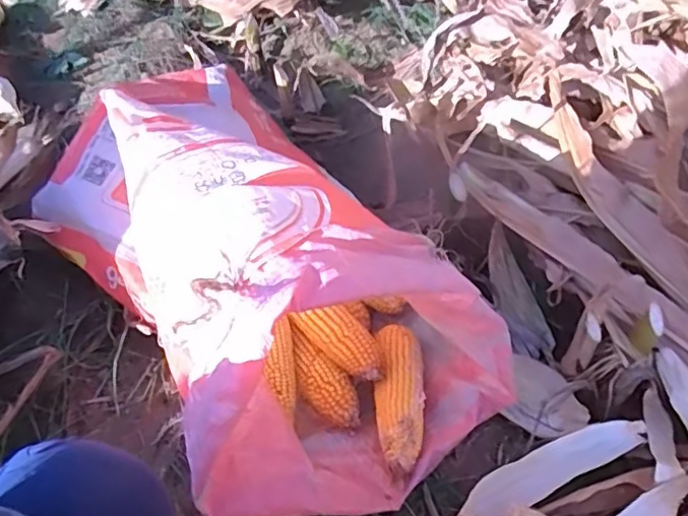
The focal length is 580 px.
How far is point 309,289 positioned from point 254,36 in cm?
101.4

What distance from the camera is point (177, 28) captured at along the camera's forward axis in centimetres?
146.6

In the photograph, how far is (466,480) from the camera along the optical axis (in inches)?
25.72

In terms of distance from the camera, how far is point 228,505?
20.80 inches

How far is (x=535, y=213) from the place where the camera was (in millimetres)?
820

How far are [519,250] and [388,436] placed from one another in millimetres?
370

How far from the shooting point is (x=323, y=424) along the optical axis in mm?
696

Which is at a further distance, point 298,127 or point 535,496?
point 298,127

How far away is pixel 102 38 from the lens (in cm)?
147.0

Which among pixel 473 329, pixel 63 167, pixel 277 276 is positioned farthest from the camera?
pixel 63 167

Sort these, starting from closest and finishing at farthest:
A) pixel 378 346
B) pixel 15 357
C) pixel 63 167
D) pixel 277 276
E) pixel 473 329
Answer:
1. pixel 277 276
2. pixel 473 329
3. pixel 378 346
4. pixel 15 357
5. pixel 63 167

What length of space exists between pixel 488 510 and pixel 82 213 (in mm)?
709

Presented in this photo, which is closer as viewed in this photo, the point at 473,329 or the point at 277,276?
the point at 277,276

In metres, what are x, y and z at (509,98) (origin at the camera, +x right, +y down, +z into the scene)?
(0.275, -0.265, 0.973)

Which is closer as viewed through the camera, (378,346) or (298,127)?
(378,346)

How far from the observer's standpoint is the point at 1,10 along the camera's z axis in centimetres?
163.4

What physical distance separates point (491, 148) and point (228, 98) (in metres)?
0.47

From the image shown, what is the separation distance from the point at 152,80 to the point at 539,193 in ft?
2.24

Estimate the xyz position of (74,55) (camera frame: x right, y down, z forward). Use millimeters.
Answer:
(-676, -508, 1449)

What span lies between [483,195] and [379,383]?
340 mm

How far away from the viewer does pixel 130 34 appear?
1.48m

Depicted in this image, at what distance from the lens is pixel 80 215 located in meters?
0.89

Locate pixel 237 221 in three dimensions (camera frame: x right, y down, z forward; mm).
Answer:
(-100, -34, 542)
